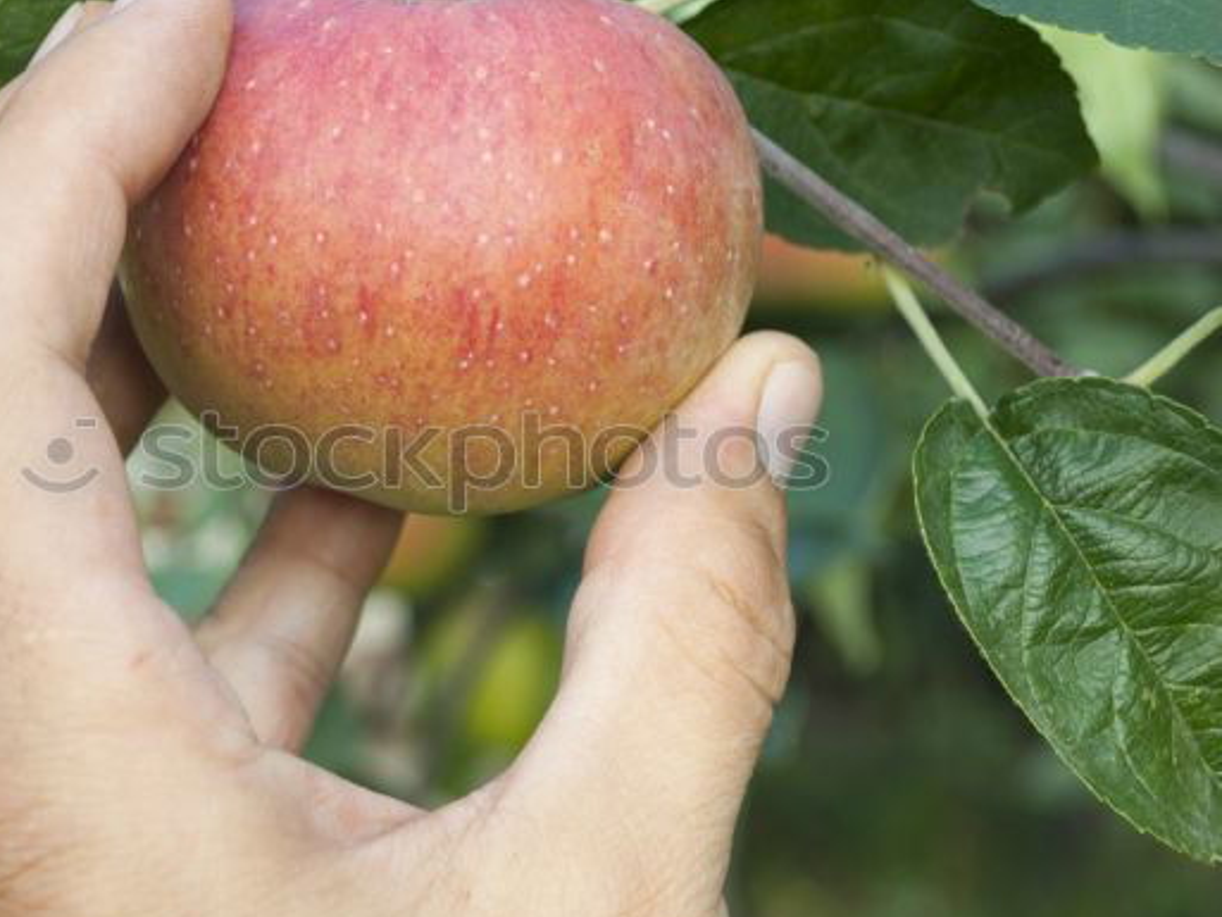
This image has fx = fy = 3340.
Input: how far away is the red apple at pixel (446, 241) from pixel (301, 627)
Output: Roughly 4.7 inches in a straight line.
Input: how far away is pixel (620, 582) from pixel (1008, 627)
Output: Roughly 1.8 inches in a straight line.
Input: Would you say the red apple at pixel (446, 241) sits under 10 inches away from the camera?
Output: No
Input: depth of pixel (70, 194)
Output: Roughly 14.2 inches from the viewpoint.
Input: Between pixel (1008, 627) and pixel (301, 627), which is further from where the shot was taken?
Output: I'd go with pixel (301, 627).
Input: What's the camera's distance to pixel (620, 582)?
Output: Roughly 15.3 inches from the viewpoint.
